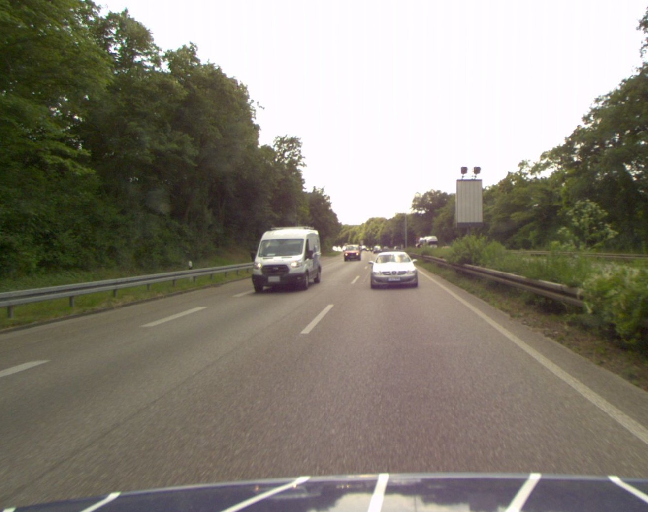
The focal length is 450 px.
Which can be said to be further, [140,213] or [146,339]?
[140,213]

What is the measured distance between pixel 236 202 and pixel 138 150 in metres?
18.2

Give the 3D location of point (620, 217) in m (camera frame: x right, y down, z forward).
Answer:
(29.58, -3.86, 40.67)

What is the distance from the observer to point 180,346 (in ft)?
28.3

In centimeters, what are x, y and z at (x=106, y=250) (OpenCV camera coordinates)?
(-905, -24, 2073)

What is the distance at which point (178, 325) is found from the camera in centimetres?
1100

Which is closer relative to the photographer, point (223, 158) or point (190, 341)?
point (190, 341)

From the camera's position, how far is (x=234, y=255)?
38.5 m

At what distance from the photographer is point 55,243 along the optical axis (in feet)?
59.5

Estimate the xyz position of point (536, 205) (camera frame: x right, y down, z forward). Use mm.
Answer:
(26050, -6159, 51112)

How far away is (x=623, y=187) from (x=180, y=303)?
115 feet

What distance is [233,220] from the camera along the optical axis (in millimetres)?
40814

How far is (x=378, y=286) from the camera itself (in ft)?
52.8

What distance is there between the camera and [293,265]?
16718 millimetres

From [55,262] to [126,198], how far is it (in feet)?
19.5

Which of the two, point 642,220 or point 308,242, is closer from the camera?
point 308,242

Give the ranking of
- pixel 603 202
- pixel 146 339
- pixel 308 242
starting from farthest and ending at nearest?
pixel 603 202, pixel 308 242, pixel 146 339

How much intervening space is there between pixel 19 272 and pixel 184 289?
212 inches

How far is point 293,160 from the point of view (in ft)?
158

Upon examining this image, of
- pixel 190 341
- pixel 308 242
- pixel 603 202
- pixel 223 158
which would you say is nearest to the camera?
pixel 190 341

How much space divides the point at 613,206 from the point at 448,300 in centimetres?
3081

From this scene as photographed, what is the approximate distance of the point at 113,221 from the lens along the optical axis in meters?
21.1

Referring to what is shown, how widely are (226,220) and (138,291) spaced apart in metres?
23.0
